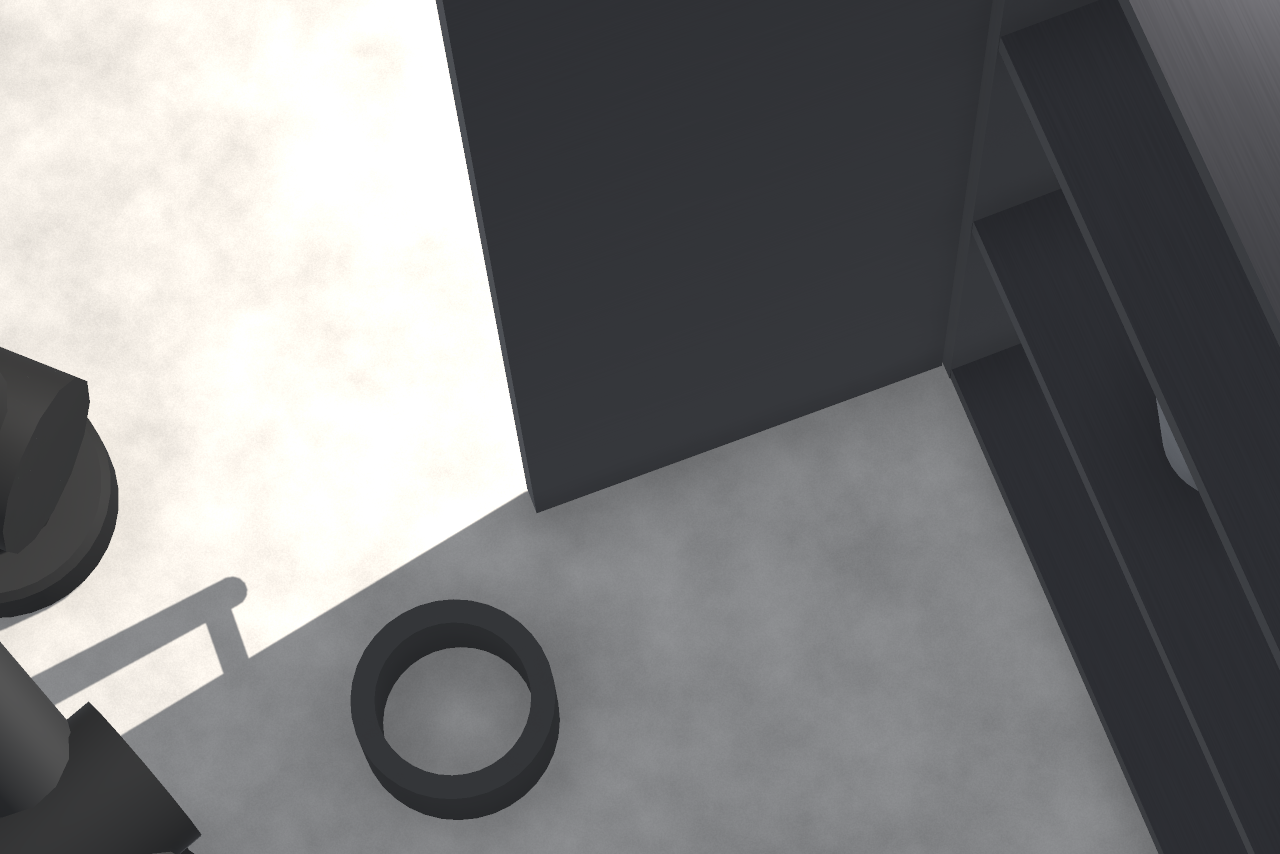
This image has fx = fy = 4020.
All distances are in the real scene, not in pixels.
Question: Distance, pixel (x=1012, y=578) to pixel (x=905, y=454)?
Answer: Taking depth into account, pixel (x=1012, y=578) and pixel (x=905, y=454) are 0.08 m apart.

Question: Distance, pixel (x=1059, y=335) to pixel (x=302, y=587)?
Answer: Taking depth into account, pixel (x=1059, y=335) and pixel (x=302, y=587) are 0.43 m apart.

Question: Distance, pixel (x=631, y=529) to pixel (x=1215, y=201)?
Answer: Taking depth into account, pixel (x=631, y=529) and pixel (x=1215, y=201) are 0.68 m apart.

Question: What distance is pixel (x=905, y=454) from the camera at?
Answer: The camera is separated from pixel (x=905, y=454) by 2.03 m.

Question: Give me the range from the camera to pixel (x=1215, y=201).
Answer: Pixel (x=1215, y=201) is at a depth of 1.38 m.

